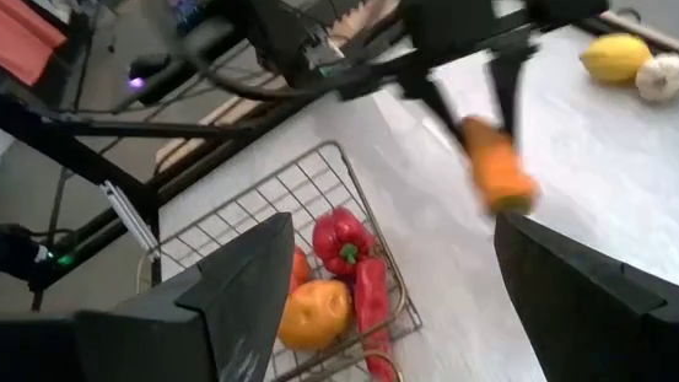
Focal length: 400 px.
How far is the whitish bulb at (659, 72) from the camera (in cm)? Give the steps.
Actual size ≈ 4.8 cm
Edges: (652, 59), (672, 98)
Apparent size = √((672 - 652)² + (98 - 59)²) = 44 px
Depth = focal length × actual size / apparent size = 400 × 4.8 / 44 = 43.6 cm
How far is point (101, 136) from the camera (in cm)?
64.8
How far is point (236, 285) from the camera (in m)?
0.069
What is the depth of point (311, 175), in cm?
62.5
